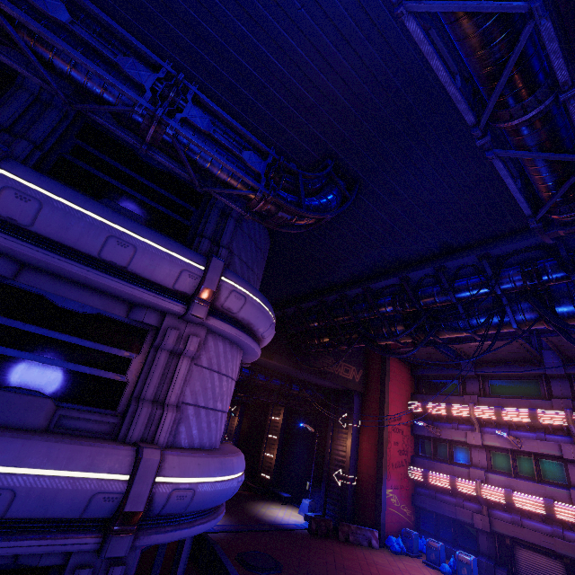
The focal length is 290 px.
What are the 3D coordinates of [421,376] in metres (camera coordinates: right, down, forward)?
(11.64, 7.75, 24.92)

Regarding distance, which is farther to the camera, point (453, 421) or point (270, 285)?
point (453, 421)

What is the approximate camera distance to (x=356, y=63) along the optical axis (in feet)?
19.9

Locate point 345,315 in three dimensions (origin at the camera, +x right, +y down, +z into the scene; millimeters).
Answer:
(3154, 1540, 15648)

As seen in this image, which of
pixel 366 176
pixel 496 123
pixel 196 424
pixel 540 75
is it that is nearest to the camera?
pixel 540 75

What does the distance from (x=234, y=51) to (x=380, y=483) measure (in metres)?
24.1

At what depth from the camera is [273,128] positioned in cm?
773

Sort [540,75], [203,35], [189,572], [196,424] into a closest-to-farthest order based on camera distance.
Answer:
[540,75], [203,35], [196,424], [189,572]

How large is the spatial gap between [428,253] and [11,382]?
1280cm

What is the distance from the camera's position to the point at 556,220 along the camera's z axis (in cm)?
577

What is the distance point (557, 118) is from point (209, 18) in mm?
6459

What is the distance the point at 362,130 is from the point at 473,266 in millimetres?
7116

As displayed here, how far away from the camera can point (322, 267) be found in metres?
13.7

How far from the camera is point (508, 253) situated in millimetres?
9992

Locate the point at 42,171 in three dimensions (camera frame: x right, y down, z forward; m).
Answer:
(-5.79, -2.75, 6.80)

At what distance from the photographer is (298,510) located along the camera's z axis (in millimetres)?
21922

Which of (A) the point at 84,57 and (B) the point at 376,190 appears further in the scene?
(B) the point at 376,190

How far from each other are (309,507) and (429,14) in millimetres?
26824

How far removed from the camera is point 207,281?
7.41 m

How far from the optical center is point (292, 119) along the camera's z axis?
7438mm

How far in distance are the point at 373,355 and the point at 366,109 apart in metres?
21.1

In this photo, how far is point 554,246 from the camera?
9.30 metres
